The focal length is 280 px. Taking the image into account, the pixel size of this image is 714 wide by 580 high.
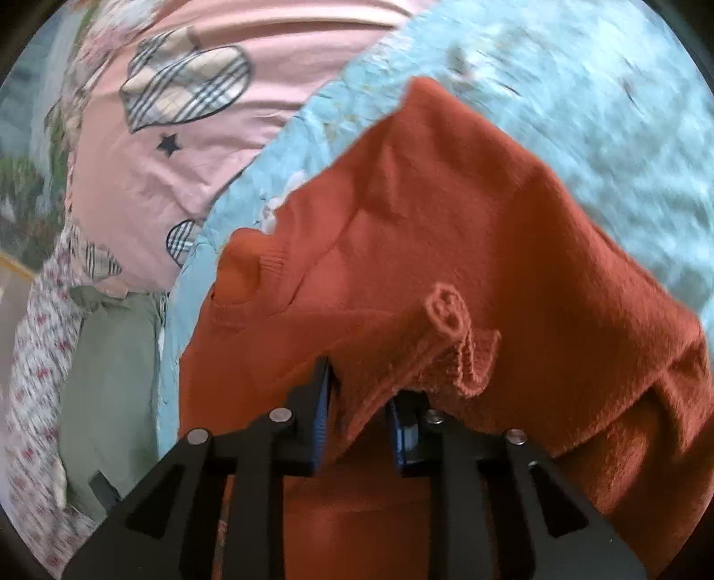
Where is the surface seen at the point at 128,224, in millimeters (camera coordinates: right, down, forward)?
(-415, -129, 366)

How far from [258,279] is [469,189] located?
6.59 inches

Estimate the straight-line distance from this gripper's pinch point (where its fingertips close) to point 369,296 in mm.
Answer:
43

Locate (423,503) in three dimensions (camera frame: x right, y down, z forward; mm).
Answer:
(30, 92, 92)

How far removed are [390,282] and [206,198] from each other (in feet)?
1.239

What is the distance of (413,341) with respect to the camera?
0.070 meters

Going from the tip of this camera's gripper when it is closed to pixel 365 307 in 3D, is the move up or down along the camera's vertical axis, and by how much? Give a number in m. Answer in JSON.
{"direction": "up", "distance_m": 0.029}

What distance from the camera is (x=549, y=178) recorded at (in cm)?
8.4

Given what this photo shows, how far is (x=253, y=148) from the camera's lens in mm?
336

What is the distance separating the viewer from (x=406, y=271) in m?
0.139

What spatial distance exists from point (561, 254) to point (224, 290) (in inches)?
10.14

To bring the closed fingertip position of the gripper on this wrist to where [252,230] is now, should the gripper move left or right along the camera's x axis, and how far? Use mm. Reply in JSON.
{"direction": "left", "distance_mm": 95}

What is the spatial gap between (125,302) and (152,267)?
159 mm

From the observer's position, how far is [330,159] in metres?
0.238

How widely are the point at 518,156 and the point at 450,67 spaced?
11.8 cm

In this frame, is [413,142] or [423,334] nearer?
[423,334]

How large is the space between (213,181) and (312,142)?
19.2cm

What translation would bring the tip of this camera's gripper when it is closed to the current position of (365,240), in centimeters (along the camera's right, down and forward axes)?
(0.6, -7.0, 3.9)

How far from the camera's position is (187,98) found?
9.29 inches

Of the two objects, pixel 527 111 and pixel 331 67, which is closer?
pixel 527 111

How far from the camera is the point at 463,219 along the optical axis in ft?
0.388

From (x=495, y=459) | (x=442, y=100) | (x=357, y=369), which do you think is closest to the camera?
(x=495, y=459)

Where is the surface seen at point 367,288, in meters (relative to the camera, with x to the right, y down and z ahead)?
(0.007, -0.003, 0.156)

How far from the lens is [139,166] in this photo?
0.292 m

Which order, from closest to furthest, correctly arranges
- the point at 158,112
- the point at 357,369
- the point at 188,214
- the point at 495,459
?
the point at 495,459 → the point at 357,369 → the point at 158,112 → the point at 188,214

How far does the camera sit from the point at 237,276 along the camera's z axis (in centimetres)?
23.3

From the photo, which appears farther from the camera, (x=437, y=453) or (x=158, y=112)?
(x=158, y=112)
